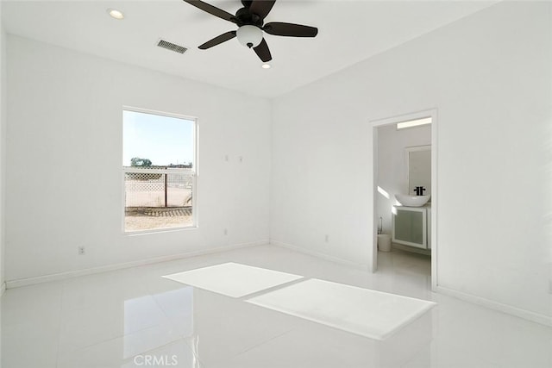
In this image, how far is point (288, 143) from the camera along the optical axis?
17.2 feet

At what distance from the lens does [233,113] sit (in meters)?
5.10

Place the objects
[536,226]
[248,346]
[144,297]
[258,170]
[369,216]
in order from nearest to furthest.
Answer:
[248,346], [536,226], [144,297], [369,216], [258,170]

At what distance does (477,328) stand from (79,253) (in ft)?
15.3

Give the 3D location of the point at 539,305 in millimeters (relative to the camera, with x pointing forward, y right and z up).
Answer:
(2395, 2412, -1113)

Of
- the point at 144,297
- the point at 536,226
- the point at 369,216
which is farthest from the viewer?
the point at 369,216

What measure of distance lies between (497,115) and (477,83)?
0.42 meters

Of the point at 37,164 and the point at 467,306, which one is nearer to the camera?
the point at 467,306

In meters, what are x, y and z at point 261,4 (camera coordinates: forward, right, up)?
(2.29, -0.12, 1.57)

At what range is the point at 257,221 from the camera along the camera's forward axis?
5.45m

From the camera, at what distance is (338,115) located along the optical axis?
4.25 metres

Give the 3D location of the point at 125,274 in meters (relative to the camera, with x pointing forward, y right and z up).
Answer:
(3.66, -2.11, -1.27)

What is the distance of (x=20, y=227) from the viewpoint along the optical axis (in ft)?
10.6

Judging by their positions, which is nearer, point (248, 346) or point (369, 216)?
point (248, 346)

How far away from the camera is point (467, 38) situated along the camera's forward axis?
9.36ft

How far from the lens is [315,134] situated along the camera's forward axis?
4.66 meters

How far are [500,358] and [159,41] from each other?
4.60 metres

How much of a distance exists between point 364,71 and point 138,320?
417 cm

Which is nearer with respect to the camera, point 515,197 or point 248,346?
point 248,346

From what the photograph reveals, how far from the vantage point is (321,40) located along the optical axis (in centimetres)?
327

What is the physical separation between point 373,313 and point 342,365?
85 centimetres

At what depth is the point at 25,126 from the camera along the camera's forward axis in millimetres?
3238

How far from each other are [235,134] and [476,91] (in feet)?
12.3
